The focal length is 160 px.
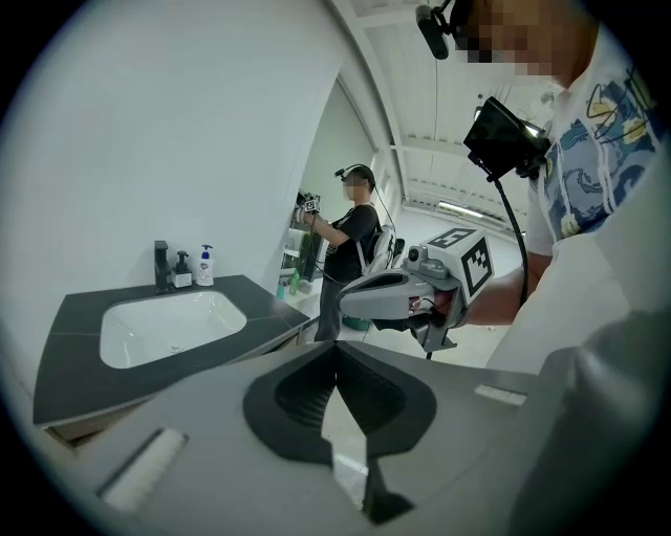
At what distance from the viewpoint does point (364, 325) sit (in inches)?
70.61

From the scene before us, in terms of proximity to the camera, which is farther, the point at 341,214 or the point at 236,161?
the point at 341,214

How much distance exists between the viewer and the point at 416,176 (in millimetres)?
2671

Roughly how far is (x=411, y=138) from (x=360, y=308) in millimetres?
2609

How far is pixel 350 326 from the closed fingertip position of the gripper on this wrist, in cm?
184.9

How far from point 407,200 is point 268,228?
3.88m

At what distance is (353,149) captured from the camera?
1494 millimetres

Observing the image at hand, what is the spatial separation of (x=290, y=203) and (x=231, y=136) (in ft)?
1.58

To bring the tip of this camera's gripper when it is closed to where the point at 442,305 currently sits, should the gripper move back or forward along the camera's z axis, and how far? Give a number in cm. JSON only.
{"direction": "forward", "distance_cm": 4.4}

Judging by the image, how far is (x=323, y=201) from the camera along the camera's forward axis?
144.1 cm

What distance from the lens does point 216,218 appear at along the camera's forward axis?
22.50 inches

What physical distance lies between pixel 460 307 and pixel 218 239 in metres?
0.83

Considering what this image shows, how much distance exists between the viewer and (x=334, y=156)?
1.30m

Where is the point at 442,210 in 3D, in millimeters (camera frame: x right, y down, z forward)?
(2600, -1367, 3316)

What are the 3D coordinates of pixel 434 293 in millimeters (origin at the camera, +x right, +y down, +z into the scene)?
(105, 29, 153)

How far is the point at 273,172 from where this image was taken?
717mm

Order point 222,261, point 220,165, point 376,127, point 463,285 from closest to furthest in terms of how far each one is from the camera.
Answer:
1. point 463,285
2. point 220,165
3. point 222,261
4. point 376,127

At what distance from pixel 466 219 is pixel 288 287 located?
4.16m

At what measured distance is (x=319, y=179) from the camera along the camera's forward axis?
1269 mm

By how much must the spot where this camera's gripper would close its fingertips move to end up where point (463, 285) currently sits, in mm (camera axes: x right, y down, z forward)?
(122, -34, 26)

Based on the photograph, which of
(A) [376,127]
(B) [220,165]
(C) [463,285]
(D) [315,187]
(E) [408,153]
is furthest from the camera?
(E) [408,153]

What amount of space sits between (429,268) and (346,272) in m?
0.79

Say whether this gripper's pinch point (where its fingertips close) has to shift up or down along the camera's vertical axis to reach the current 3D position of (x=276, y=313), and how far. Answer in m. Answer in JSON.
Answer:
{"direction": "down", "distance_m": 0.119}

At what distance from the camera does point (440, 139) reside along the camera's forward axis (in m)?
1.54

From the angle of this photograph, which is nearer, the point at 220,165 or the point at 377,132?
the point at 220,165

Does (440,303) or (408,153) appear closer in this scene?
(440,303)

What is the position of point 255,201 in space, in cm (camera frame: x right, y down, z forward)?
(-40.1, -32.5, 70.3)
